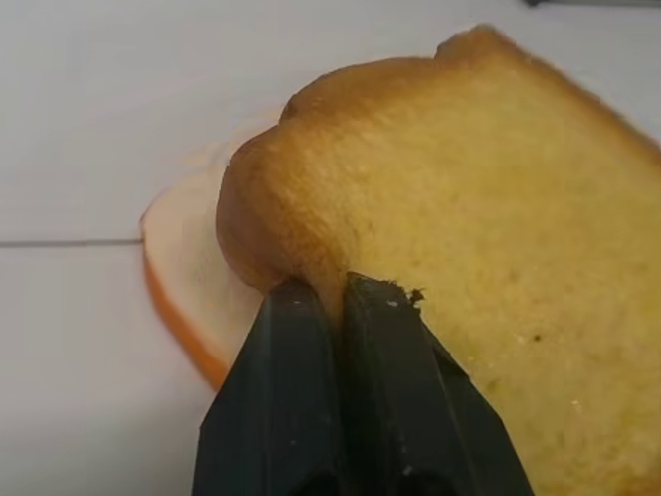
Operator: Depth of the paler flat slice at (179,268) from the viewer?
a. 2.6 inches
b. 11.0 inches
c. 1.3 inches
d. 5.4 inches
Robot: d
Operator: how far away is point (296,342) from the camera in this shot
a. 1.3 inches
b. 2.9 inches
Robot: b
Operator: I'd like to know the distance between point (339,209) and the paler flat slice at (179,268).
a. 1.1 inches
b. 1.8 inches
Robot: b
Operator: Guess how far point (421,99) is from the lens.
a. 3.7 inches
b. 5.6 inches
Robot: b
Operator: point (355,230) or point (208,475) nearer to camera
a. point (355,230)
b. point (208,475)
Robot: b
